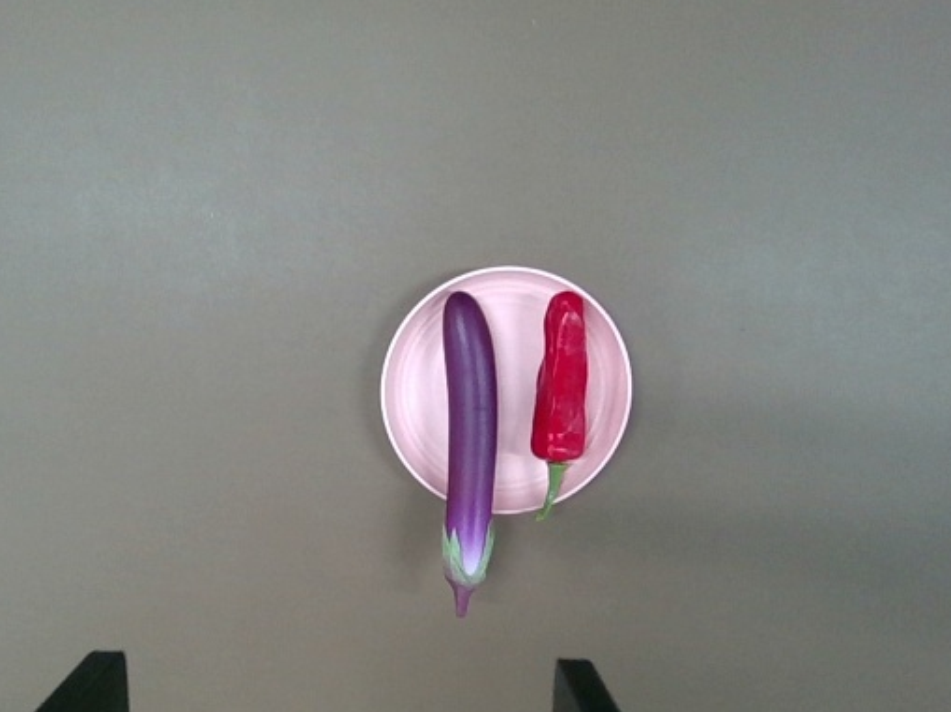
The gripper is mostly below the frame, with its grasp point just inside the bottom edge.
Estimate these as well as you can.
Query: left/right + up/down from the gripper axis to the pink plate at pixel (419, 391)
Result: 3.6 centimetres right, then 5.3 centimetres up
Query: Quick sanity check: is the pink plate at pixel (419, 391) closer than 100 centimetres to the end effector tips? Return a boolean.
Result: true
